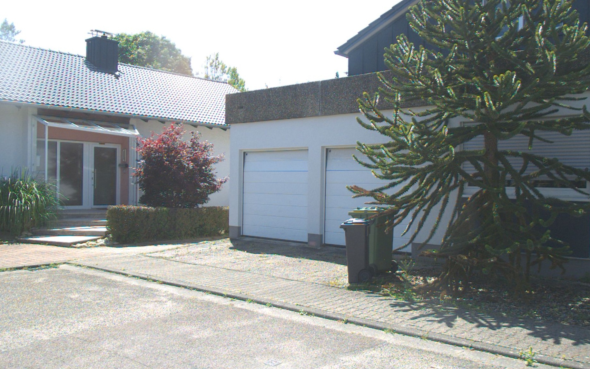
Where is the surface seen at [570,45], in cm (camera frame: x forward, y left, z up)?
(881, -431, 208)

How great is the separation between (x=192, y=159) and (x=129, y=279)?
8.09 m

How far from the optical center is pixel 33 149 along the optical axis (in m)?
16.2

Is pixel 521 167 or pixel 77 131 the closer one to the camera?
pixel 521 167

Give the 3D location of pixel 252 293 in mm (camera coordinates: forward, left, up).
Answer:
(7906, 602, -1471)

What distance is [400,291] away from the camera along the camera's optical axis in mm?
8236

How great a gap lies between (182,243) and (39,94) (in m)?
6.50

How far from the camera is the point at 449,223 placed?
34.3ft

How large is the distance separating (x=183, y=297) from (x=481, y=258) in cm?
415

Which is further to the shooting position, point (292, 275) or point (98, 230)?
point (98, 230)

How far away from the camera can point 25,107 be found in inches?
625

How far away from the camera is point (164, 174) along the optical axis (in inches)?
651

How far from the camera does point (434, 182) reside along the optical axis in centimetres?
860

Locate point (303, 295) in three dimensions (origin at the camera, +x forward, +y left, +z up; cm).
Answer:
(778, -12, -148)

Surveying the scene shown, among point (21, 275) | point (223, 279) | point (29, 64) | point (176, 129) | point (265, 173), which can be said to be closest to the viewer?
point (223, 279)

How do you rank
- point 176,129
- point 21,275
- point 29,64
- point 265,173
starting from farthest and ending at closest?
point 29,64, point 176,129, point 265,173, point 21,275

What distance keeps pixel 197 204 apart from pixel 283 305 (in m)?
11.3

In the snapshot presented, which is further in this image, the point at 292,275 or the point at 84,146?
the point at 84,146

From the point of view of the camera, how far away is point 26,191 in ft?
48.2

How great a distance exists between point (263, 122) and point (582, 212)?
25.7ft

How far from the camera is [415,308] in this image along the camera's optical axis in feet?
23.1

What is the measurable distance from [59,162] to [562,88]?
14538 mm

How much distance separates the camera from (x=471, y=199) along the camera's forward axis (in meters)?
8.91
